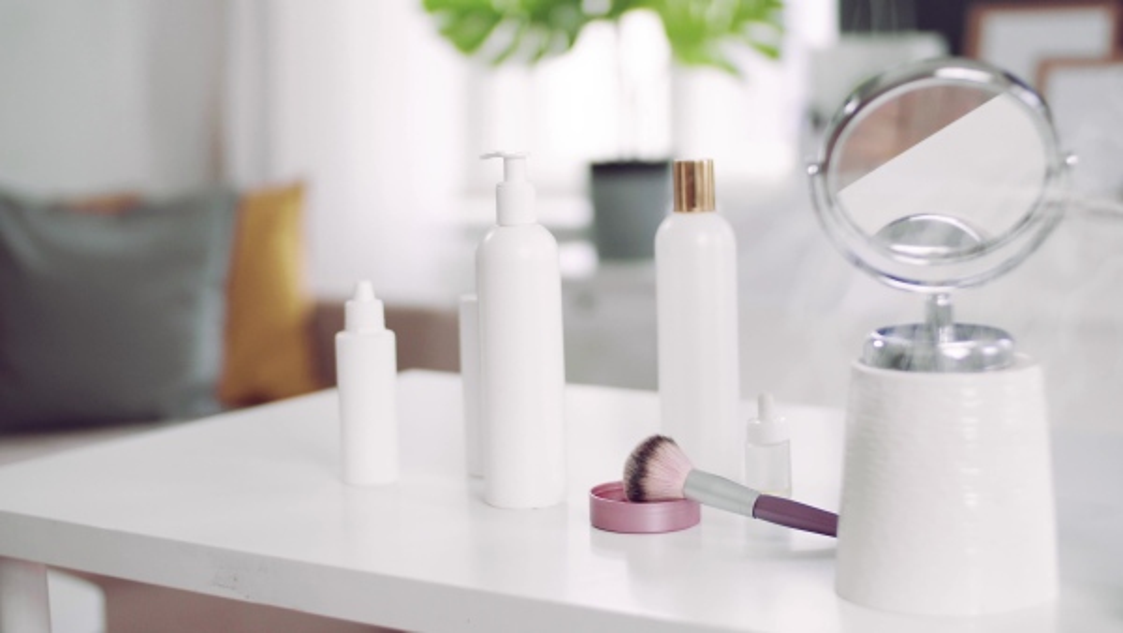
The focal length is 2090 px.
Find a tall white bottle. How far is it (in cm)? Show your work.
Location: (521, 351)
Endpoints: (513, 156), (525, 504)
Size in pixels = sqrt((525 - 513)^2 + (504 - 156)^2) = 348 px
True size: about 22.5 cm
Depth = focal length * true size / size in pixels = 2090 * 22.5 / 348 = 135.1 cm
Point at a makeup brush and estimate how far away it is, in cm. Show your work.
Location: (712, 489)
Endpoints: (627, 463), (837, 529)
Size in pixels = sqrt((837 - 627)^2 + (529 - 463)^2) = 220 px
True size: about 13.5 cm
Depth = focal length * true size / size in pixels = 2090 * 13.5 / 220 = 128.2 cm
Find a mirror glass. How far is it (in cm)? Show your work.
Location: (940, 175)
Endpoints: (820, 208), (1056, 145)
Size in pixels = sqrt((1056 - 820)^2 + (208 - 145)^2) = 244 px
True size: about 13.8 cm
Depth = focal length * true size / size in pixels = 2090 * 13.8 / 244 = 118.2 cm
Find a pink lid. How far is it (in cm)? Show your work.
Location: (639, 514)
Endpoints: (590, 506), (700, 519)
Size in pixels = sqrt((700 - 590)^2 + (519 - 506)^2) = 111 px
True size: about 6.9 cm
Depth = focal length * true size / size in pixels = 2090 * 6.9 / 111 = 129.9 cm
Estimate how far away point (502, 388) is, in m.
1.34
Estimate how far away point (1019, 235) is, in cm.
114.9
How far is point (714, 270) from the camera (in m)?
1.38
